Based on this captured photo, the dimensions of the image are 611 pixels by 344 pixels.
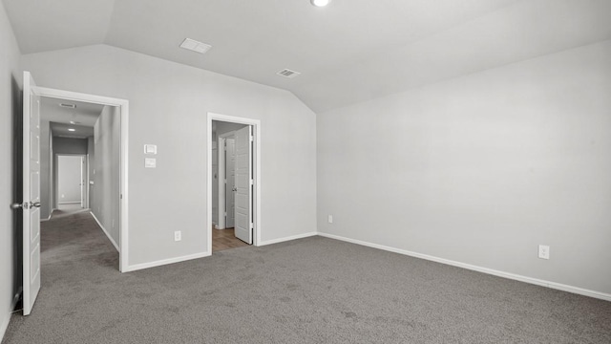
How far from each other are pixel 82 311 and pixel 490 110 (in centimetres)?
464

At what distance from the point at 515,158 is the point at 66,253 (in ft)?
20.3

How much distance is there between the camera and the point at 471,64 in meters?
3.49

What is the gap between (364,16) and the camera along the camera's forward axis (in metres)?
2.84

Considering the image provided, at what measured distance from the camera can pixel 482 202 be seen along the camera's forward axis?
3.54 metres

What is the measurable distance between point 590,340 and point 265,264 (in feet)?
10.2

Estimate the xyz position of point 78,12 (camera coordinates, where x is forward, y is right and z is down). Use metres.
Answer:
(2.58, -1.99, -1.40)

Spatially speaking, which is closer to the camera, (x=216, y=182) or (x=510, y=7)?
(x=510, y=7)

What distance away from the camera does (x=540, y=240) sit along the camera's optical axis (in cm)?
312

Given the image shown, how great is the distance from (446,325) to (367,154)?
2.98m

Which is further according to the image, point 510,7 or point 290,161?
point 290,161

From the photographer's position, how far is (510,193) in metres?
3.32

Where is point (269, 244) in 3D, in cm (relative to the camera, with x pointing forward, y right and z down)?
(494, -60, 121)

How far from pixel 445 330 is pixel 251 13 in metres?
3.17

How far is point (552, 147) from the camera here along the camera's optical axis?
10.00 feet

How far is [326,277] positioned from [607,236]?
2733 mm

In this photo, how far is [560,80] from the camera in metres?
3.01

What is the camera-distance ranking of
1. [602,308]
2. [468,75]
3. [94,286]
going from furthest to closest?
[468,75]
[94,286]
[602,308]

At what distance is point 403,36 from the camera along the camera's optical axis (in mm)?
3277

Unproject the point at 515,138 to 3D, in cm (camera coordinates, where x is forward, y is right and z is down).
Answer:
(329, 235, -38)

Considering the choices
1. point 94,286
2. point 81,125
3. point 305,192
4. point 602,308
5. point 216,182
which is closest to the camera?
point 602,308

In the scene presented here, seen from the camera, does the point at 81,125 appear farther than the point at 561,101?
Yes

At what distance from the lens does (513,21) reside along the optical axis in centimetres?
282
